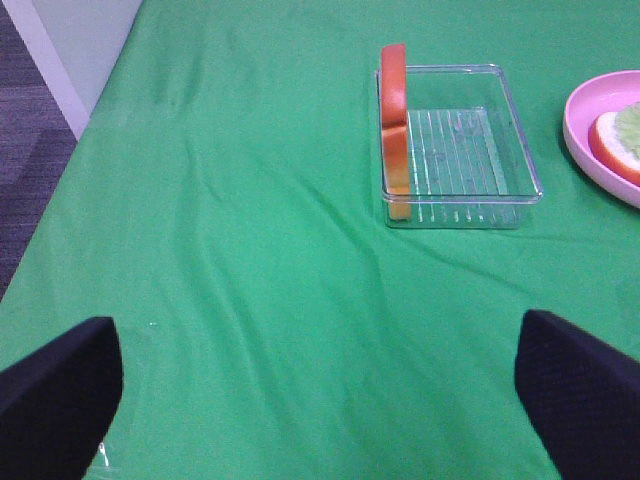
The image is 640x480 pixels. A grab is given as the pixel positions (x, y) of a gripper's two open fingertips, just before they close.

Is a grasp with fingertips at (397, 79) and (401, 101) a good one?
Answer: Yes

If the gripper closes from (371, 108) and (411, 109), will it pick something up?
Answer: Yes

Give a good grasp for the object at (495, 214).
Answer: [[483, 151], [540, 153]]

